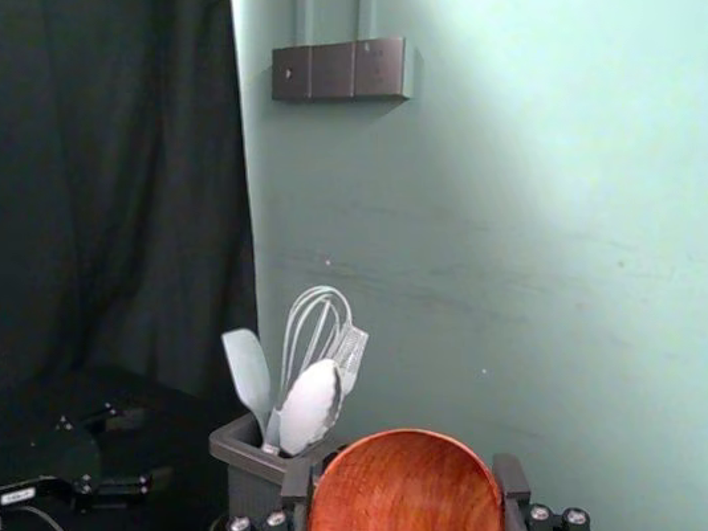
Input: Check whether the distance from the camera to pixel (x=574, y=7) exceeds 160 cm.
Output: no
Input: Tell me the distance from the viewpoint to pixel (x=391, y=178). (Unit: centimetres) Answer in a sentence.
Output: The distance between the lens and pixel (x=391, y=178) is 89.0 cm.
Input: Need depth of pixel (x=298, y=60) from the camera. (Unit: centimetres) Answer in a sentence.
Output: Seen from the camera, pixel (x=298, y=60) lies at a depth of 91.5 cm.
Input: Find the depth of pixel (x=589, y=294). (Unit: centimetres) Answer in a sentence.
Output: From the viewpoint of this photo, pixel (x=589, y=294) is 74.9 cm away.
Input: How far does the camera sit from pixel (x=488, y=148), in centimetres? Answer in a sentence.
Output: The estimated depth of pixel (x=488, y=148) from the camera is 79.7 cm.
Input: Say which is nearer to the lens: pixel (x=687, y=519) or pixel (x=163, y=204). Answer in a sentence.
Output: Between pixel (x=687, y=519) and pixel (x=163, y=204), the one that comes first in depth is pixel (x=687, y=519).
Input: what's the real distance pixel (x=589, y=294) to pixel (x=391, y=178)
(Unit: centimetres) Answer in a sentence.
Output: Pixel (x=391, y=178) lies at a distance from pixel (x=589, y=294) of about 36.6 cm.
